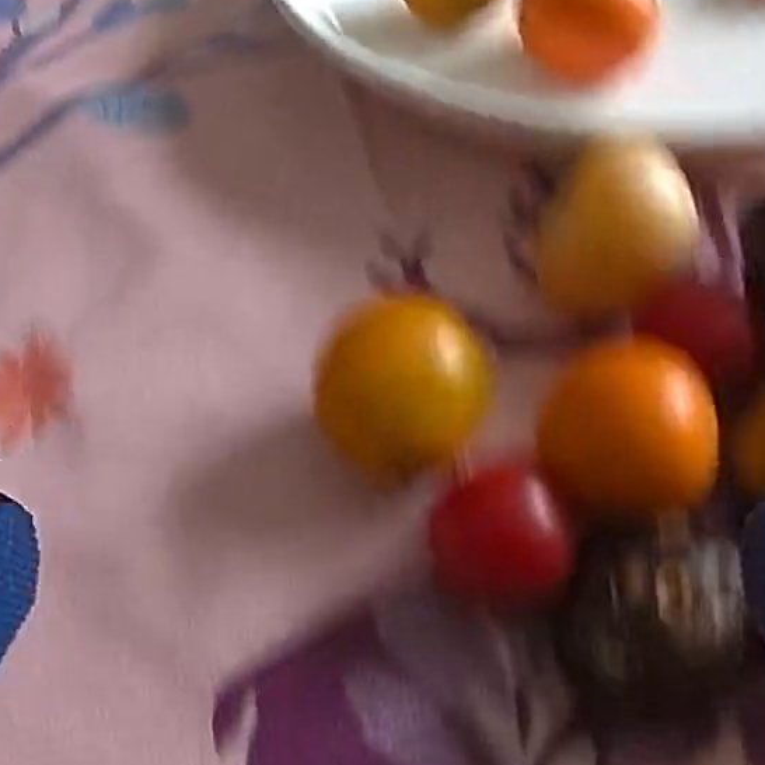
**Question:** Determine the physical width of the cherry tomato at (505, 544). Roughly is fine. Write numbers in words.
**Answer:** Twenty-six millimetres.

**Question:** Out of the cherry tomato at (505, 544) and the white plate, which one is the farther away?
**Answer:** The white plate.

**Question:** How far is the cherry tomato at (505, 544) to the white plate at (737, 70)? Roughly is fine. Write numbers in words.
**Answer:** One hundred eighty-six millimetres.

